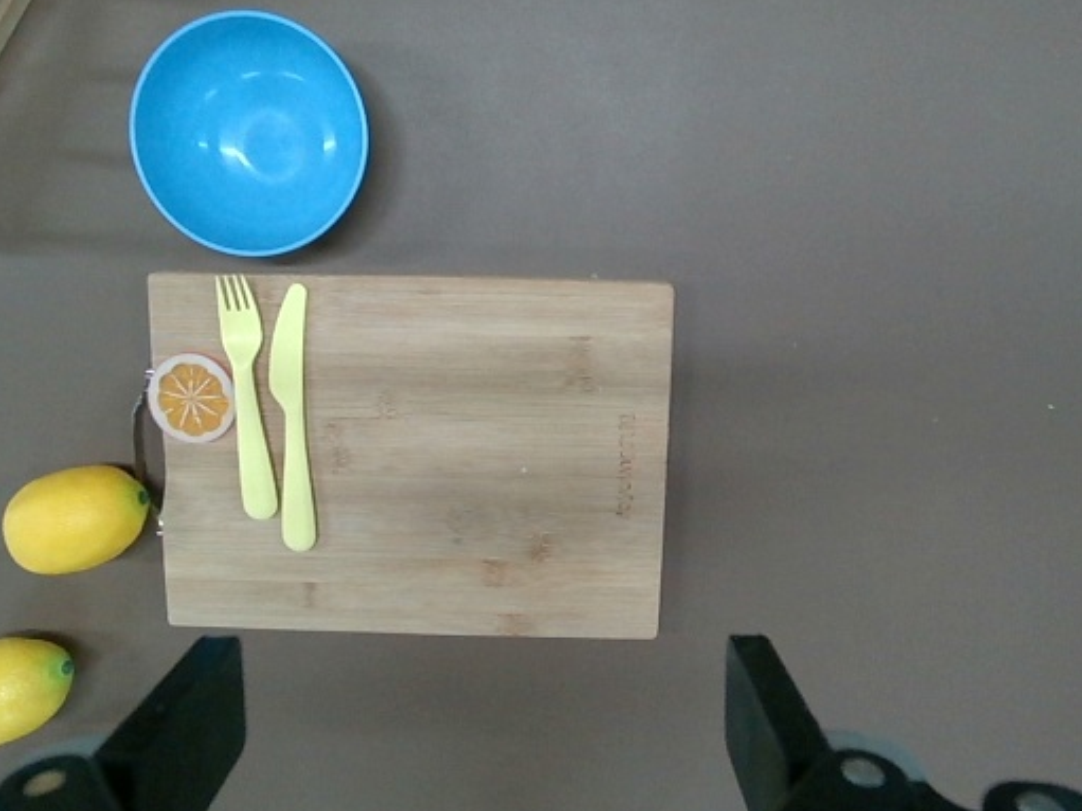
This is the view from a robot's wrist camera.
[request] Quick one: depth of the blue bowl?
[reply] 493 mm
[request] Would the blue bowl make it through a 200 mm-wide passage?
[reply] yes
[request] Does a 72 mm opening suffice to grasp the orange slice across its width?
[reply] yes
